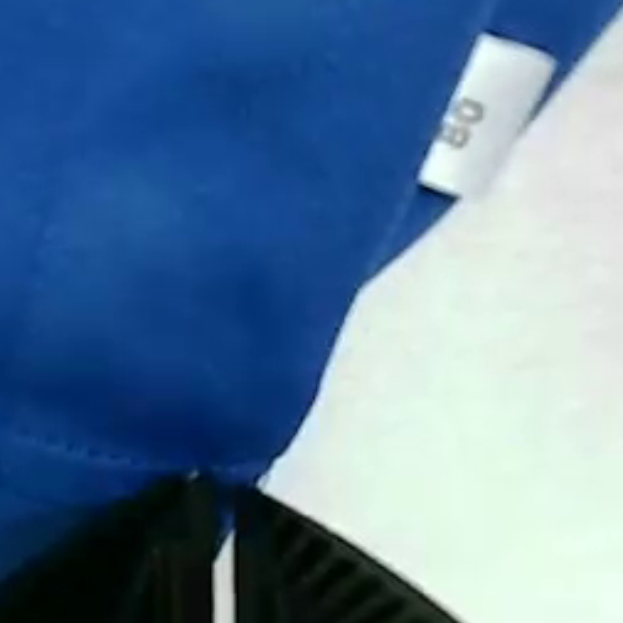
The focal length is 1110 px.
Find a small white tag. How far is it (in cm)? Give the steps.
Pixel: (503, 84)
Opposite edges: (453, 196), (520, 45)
Size in the image = √((520 - 453)² + (196 - 45)²) = 165 px
True size ≈ 1.6 cm
Depth = focal length × true size / size in the image = 1110 × 1.6 / 165 = 10.8 cm
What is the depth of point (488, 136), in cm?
11.3
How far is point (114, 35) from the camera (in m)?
0.104
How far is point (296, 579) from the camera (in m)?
0.112
